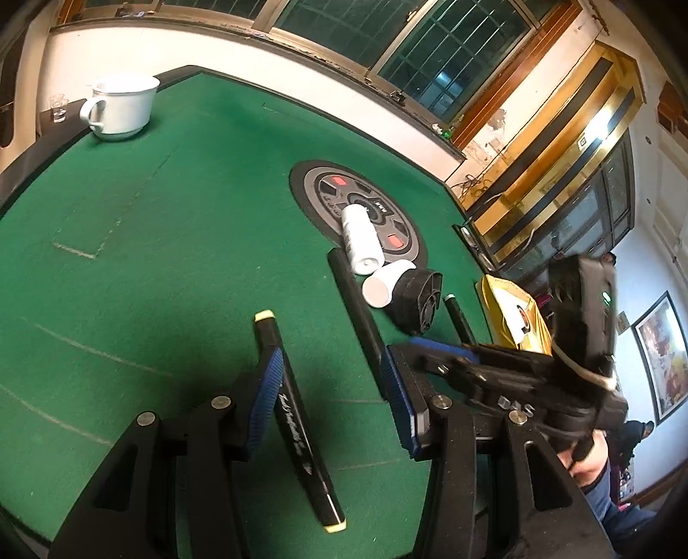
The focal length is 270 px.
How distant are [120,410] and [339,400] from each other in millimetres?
127

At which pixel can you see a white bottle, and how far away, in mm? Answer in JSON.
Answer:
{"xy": [362, 237], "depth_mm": 232}

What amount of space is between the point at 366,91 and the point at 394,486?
1441 millimetres

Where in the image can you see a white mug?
(123, 107)

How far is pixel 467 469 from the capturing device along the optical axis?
0.04m

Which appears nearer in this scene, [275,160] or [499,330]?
[275,160]

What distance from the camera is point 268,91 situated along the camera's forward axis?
19.72 inches

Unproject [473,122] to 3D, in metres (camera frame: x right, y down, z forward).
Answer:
(0.847, -0.954, 1.198)

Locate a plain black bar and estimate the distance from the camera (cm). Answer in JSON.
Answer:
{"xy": [357, 319], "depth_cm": 19.9}

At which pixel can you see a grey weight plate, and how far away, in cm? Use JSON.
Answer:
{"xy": [327, 188], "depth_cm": 31.3}

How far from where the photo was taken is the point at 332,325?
19.0cm

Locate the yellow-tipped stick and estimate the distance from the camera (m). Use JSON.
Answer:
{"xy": [296, 422], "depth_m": 0.125}

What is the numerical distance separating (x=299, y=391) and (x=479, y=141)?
179.1cm

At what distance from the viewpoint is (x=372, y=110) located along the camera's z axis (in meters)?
1.16

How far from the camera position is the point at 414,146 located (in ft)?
4.40

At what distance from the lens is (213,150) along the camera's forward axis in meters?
0.25

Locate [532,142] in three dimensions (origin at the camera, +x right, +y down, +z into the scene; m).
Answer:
(1.294, -0.909, 1.156)

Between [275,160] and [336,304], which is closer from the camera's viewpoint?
[336,304]

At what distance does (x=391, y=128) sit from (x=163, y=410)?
151.3 centimetres

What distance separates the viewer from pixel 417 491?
13.4cm

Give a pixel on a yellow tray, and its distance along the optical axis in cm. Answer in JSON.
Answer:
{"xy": [511, 314], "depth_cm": 34.7}

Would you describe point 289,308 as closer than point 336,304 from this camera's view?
Yes

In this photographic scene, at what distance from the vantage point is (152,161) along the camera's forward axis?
0.620 ft
